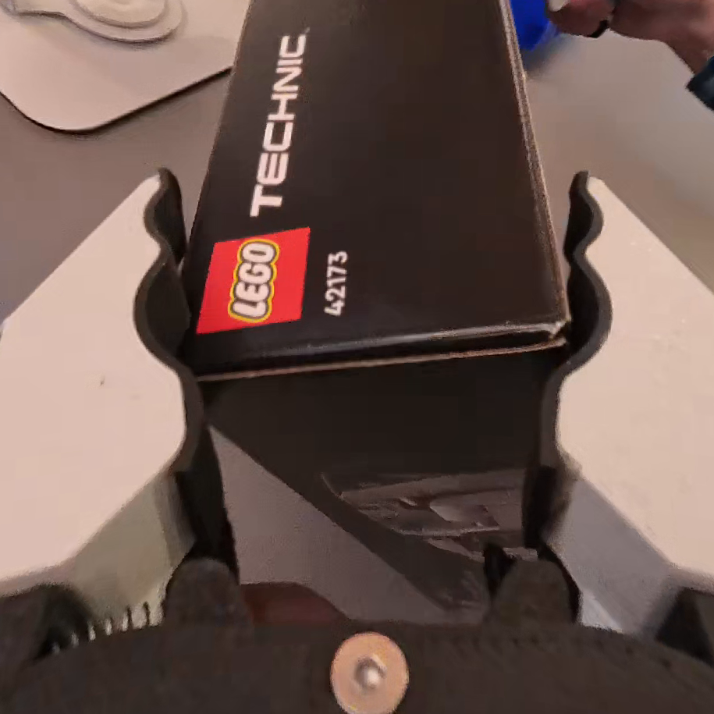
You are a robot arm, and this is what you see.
Checking: how far is the white stand at (79, 17) from my camera right now?
a) 1398 mm
b) 731 mm
c) 382 mm
Answer: c
Can you tell how far pixel (360, 69) is from the camera?
a) 130 mm
b) 413 mm
c) 232 mm
d) 736 mm
Answer: a
Work out whether pixel (671, 178) or the black lego box at (378, 58) is the more distant one.
a) pixel (671, 178)
b) the black lego box at (378, 58)
Answer: a
Pixel (592, 493) is how far from the camera?
a) 142 mm
b) 70 mm
c) 35 mm
Answer: b
Which is closest to the camera between pixel (487, 556) and pixel (261, 43)?
a) pixel (261, 43)
b) pixel (487, 556)
Answer: a
